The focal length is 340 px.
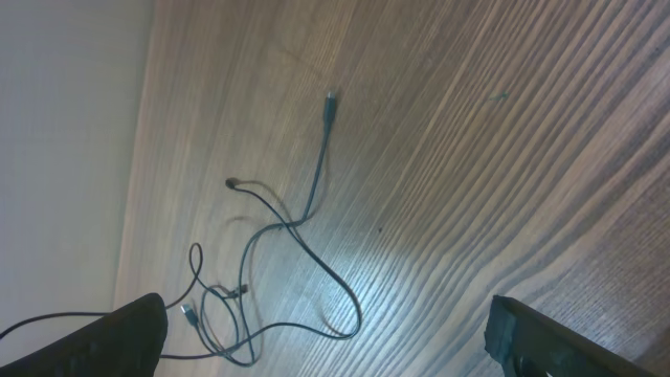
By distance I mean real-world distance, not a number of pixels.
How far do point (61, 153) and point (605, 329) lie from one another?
0.757m

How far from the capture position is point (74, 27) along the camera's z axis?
498mm

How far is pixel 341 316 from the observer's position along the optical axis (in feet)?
1.248

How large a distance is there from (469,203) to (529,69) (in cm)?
10.9

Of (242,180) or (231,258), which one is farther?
(231,258)

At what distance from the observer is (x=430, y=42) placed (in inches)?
11.19

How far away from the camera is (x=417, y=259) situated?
1.036 ft

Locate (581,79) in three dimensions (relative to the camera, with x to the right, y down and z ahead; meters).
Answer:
(0.168, -0.073, 0.226)

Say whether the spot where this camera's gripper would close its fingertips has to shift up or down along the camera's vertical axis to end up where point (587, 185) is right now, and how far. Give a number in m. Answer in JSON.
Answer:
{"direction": "up", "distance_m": 0.036}

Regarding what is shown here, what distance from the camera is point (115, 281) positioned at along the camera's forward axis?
0.804 meters

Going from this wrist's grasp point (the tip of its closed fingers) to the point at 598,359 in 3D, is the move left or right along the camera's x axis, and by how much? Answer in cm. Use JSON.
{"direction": "right", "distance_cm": 4.8}

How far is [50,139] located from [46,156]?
3.2 centimetres

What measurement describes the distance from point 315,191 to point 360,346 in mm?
177

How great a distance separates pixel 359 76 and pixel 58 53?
475 millimetres

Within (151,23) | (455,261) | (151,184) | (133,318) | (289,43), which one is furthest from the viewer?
(151,184)

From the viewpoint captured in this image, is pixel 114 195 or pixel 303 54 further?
pixel 114 195

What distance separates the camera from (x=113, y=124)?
2.015ft

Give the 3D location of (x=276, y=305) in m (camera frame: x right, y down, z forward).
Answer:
(-0.072, 0.155, 0.448)

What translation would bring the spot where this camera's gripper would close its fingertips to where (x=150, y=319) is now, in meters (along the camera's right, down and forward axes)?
(-0.046, -0.001, -0.009)

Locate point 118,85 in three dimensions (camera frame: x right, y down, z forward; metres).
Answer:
(-0.369, -0.178, 0.585)

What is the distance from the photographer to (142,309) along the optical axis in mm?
82

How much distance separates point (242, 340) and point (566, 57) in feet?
1.687

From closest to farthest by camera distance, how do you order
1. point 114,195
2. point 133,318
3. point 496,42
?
point 133,318 → point 496,42 → point 114,195

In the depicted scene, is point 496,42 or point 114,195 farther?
point 114,195

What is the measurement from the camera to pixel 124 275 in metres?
0.766

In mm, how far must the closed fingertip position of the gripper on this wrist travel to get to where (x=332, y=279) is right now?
296

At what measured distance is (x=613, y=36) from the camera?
21.4 centimetres
